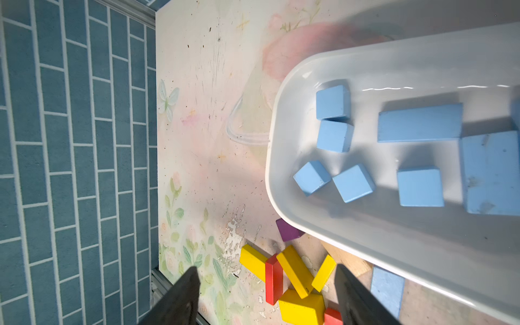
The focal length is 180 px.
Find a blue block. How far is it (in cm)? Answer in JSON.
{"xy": [434, 123], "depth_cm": 16.3}
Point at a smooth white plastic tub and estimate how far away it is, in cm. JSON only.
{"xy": [455, 251], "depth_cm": 17.2}
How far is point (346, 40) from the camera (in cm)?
21.8
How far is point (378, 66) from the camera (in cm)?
16.7
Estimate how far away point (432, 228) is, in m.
0.18
